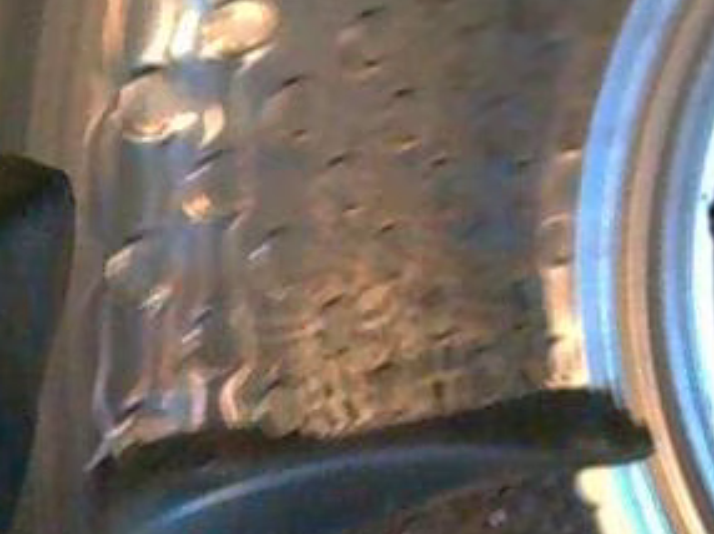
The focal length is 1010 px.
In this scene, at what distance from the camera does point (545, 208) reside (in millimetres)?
491

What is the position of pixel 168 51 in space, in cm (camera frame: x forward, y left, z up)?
(31.4, 6.0, 6.9)

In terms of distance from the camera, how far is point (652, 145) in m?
0.498

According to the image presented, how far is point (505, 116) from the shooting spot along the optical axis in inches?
18.01

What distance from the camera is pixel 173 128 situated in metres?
0.320

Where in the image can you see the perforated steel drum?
(338, 138)

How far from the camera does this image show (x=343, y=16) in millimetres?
368

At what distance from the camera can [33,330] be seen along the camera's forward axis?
8.9cm

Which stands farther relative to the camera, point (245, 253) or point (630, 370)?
point (630, 370)

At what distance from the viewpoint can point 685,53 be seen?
48.4 centimetres

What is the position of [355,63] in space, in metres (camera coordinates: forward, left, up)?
(0.385, 0.001, 0.078)

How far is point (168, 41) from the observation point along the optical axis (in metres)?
0.314

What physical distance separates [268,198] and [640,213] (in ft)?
0.703

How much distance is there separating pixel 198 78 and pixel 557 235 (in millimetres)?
233

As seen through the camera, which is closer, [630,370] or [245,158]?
[245,158]

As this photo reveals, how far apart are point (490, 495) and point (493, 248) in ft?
0.363

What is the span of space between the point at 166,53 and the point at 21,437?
0.801 feet
